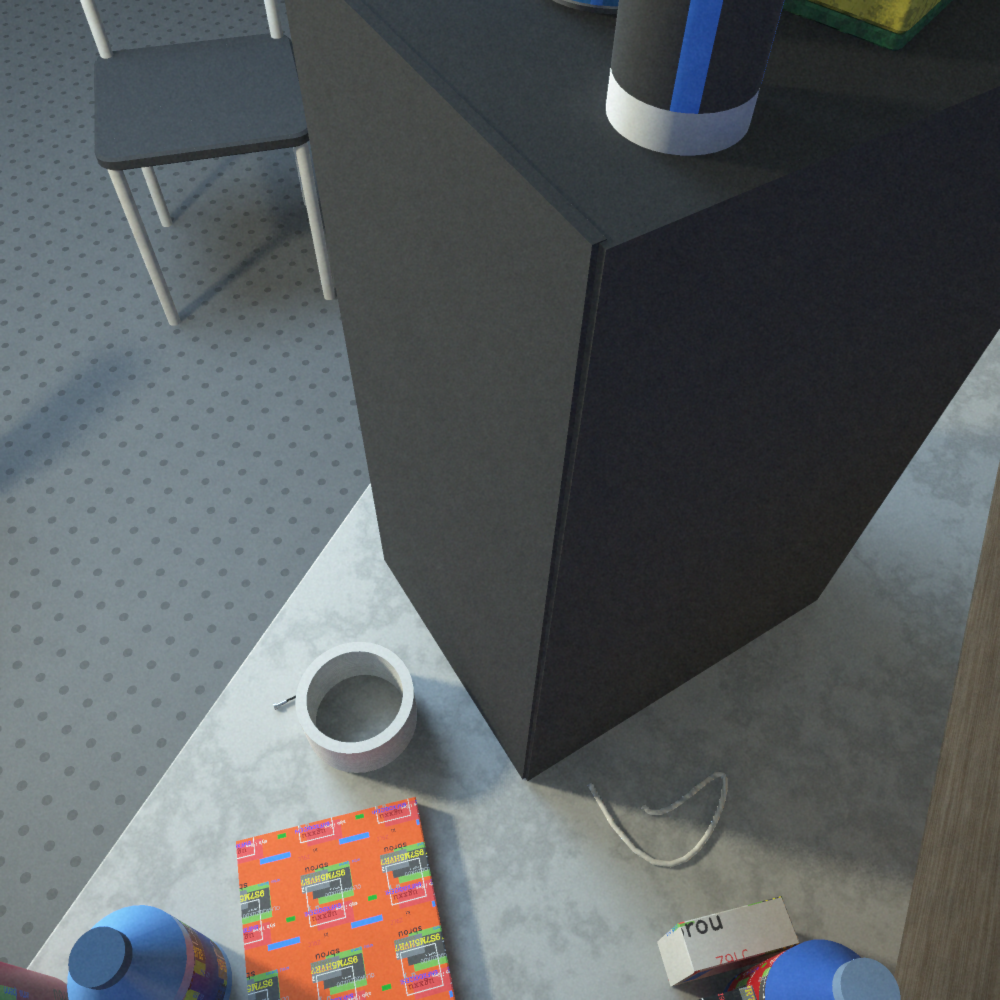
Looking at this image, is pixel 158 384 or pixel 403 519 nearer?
pixel 403 519

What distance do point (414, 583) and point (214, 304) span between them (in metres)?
1.671

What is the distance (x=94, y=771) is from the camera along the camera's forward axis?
5.006 feet

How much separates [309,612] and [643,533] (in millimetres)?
425

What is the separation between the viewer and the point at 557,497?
1.239 feet

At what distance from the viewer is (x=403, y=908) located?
635mm

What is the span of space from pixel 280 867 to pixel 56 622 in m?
1.245

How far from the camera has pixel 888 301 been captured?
15.95 inches

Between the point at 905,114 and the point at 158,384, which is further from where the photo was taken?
the point at 158,384

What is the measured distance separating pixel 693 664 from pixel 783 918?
20.4cm

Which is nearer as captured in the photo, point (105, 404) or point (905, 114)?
point (905, 114)

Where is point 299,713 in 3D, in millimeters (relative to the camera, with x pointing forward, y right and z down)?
(684, -156, 167)

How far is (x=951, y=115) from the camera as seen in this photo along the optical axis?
316mm

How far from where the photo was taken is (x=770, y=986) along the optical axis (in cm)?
51.0

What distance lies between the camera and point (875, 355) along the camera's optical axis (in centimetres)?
44.5

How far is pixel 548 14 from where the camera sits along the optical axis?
34.3cm

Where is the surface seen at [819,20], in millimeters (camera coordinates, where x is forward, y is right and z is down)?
(341, 124, -186)
